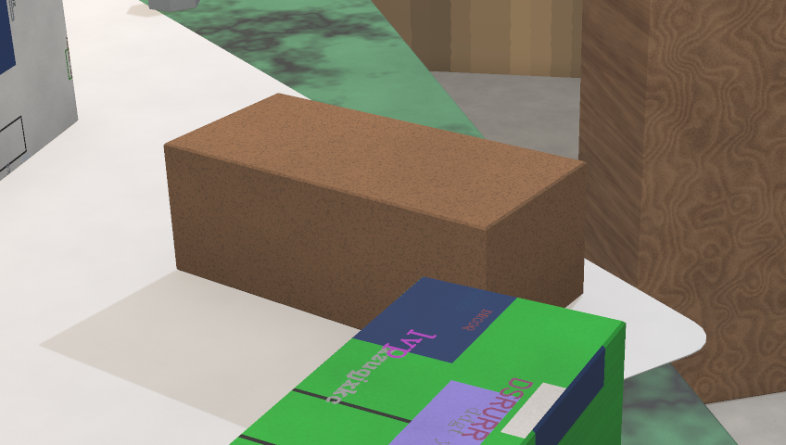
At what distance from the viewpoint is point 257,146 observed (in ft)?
1.821

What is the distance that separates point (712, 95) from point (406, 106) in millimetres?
1140

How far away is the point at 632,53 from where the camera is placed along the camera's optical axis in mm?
1827

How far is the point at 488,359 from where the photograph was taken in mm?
361

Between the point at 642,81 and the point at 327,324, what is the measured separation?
133.0 centimetres

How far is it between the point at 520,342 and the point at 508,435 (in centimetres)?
4.4

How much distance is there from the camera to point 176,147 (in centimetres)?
55.9

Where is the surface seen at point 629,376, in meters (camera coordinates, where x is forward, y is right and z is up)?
(0.498, 0.084, -0.055)

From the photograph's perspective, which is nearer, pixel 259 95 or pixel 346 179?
pixel 346 179

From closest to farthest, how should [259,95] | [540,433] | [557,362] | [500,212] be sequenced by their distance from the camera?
1. [540,433]
2. [557,362]
3. [500,212]
4. [259,95]

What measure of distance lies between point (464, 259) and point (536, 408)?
0.154 meters

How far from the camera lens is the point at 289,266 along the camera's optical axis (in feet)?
1.785

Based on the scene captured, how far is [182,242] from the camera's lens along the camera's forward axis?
0.577 m

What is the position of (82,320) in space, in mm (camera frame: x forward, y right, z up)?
(549, -121, -38)

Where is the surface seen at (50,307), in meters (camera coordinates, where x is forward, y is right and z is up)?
(0.560, -0.137, -0.034)

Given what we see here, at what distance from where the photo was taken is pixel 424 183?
20.34 inches

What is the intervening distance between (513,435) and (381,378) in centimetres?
4.1

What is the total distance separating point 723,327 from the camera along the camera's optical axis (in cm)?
197.6

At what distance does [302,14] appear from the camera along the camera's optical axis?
3.049 feet

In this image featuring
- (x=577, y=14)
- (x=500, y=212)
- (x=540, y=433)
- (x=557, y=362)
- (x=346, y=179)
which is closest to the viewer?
(x=540, y=433)

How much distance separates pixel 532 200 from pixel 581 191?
38 mm

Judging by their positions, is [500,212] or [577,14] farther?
[577,14]
